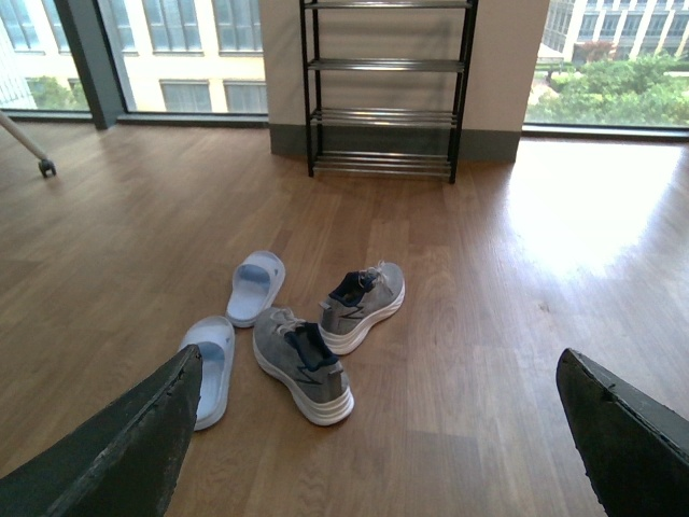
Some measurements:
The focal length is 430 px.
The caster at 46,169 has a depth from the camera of 1.6 metres.
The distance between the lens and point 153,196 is 1.4 metres.
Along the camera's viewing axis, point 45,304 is 0.9 metres out.
